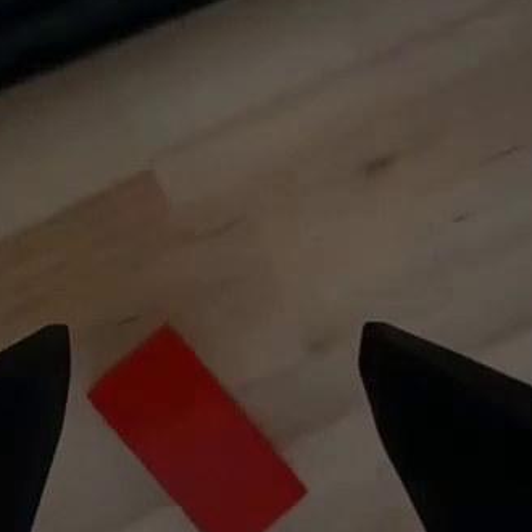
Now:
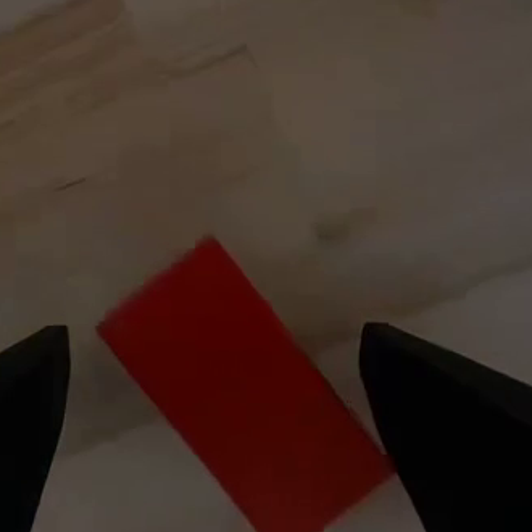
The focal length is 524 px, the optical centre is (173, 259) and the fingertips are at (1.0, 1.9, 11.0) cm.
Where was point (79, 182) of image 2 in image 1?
[132, 319]
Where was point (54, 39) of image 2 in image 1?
[109, 212]
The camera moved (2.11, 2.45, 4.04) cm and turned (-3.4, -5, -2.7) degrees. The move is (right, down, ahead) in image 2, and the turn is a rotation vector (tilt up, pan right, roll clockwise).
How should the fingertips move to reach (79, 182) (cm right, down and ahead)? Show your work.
Same point in image 1: (132, 319)
Lens distortion: small
Without the rotation = (132, 319) rotated by (3.4, 5, 2.7) degrees = (176, 287)
Shift in y = 287 - 182 = 105 px
Pixels from centre = 287 - 259 = 28 px
Depth = (focal length × move down - pixels from centre × move ahead) / shift = (524 × 2.45 - 28 × 4.04) / 105 = (1283.8 - 113.12) / 105 = 1170.68 / 105 = 11.1 cm
Right of the camera = (x - centre x) × depth / focal length = (79 - 173) × 11.1 / 524 = -2.0 cm
Down from the camera = (y - centre y) × depth / focal length = (182 - 259) × 11.1 / 524 = -1.6 cm
From the fingertips = (right, down, depth) - fingertips = (-2.0, -1.6, 11.1) - (1.0, 1.9, 11.0) = (-3.0, -3.5, 0.1) cm
Between the fingers? no
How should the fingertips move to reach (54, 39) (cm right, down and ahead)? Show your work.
Same point in image 1: (109, 212)
Lens distortion: small
Without the rotation = (109, 212) rotated by (3.4, 5, 2.7) degrees = (158, 179)
Shift in y = 179 - 39 = 140 px
Pixels from centre = 179 - 259 = -80 px
Depth = (focal length × move down - pixels from centre × move ahead) / shift = (524 × 2.45 - (-80) × 4.04) / 140 = (1283.8 - (-323.2)) / 140 = 1607 / 140 = 11.5 cm
Right of the camera = (x - centre x) × depth / focal length = (54 - 173) × 11.5 / 524 = -2.6 cm
Down from the camera = (y - centre y) × depth / focal length = (39 - 259) × 11.5 / 524 = -4.8 cm
From the fingertips = (right, down, depth) - fingertips = (-2.6, -4.8, 11.5) - (1.0, 1.9, 11.0) = (-3.6, -6.7, 0.5) cm
Between the fingers? no
